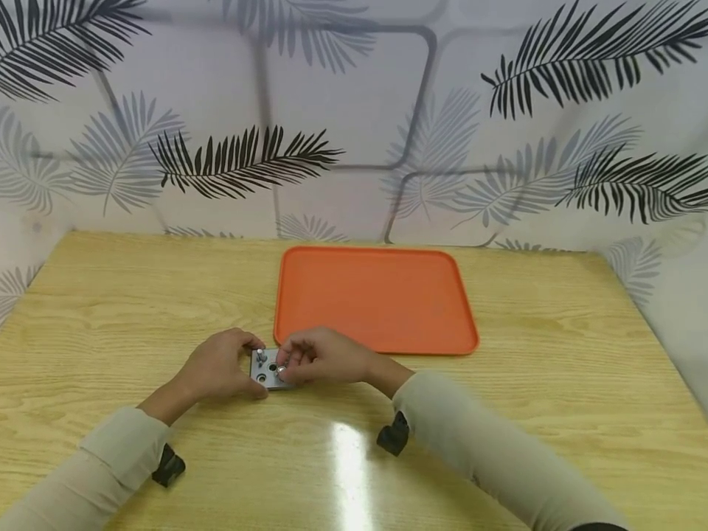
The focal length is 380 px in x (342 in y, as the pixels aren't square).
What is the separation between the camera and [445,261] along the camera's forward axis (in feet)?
2.159

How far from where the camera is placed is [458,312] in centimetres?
59.8

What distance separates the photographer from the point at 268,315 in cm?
58.1

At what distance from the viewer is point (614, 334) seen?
633mm

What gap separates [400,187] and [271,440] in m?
0.429

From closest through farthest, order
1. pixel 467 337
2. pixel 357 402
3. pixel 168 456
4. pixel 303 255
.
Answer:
pixel 168 456
pixel 357 402
pixel 467 337
pixel 303 255

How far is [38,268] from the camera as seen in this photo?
595 mm

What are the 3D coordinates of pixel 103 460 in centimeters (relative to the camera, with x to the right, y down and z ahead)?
(-22.5, 19.3, 32.4)

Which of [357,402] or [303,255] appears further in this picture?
[303,255]

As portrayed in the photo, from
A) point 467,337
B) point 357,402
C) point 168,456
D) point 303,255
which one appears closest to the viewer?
point 168,456

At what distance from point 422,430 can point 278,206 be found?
1.390 feet

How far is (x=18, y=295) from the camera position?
551 millimetres

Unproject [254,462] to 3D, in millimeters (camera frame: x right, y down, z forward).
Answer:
(-119, 262, 448)

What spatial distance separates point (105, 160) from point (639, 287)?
0.870 m

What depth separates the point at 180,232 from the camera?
0.676m

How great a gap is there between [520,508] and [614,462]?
23.8 centimetres

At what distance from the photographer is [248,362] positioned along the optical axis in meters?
0.530

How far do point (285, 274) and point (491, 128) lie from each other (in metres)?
0.380

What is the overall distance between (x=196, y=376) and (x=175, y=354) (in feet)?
0.462

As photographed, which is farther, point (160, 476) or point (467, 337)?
point (467, 337)

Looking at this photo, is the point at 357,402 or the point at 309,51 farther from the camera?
the point at 357,402

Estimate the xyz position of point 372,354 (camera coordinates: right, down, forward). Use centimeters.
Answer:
(2.1, 11.4, 44.2)

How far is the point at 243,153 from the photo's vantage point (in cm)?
51.6
